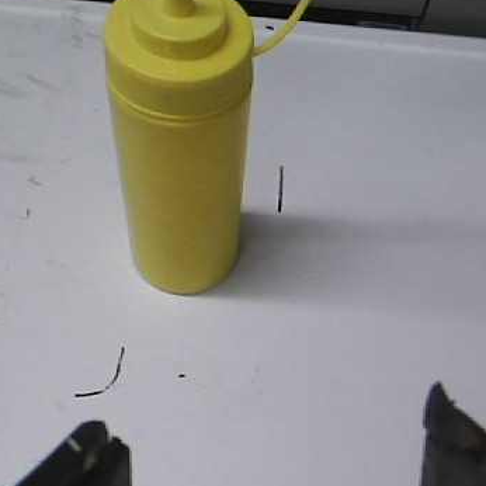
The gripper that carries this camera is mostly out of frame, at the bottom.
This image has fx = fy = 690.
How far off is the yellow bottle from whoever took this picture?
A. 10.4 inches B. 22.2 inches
A
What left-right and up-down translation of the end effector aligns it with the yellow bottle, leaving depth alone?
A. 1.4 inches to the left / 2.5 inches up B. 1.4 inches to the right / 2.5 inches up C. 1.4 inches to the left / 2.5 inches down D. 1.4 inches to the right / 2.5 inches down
A
